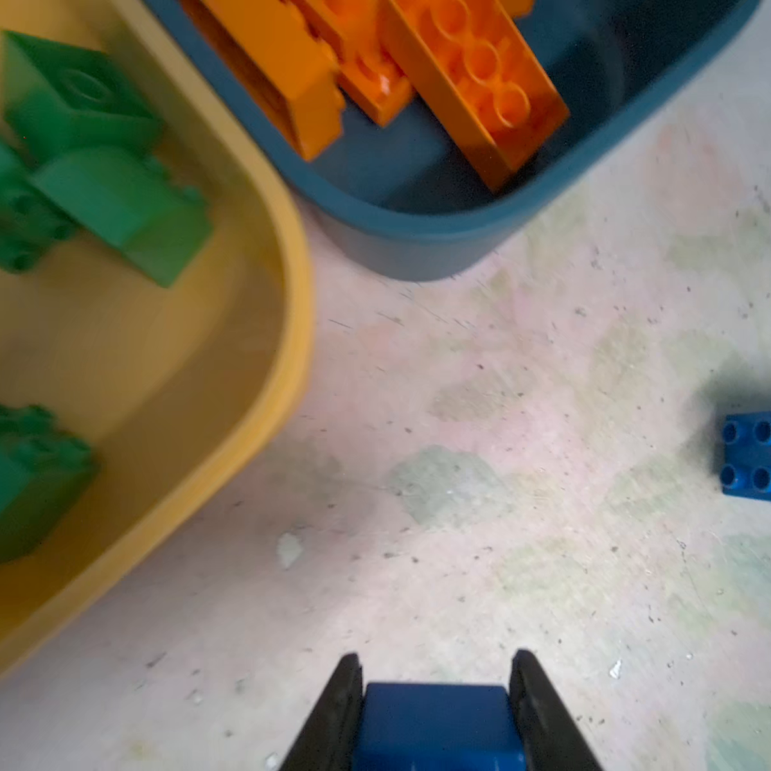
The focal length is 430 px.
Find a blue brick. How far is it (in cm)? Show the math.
Location: (426, 726)
Edge pixels: (360, 726), (514, 726)
Size in pixels = 514 - 360 = 154 px
Real size ≈ 2.7 cm
Distance = focal length · real size / size in pixels = 430 · 2.7 / 154 = 7.5 cm
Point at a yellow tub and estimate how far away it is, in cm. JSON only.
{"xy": [169, 373], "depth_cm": 15.6}
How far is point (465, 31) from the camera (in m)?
0.137
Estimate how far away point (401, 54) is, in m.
0.146
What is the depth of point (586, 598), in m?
0.173
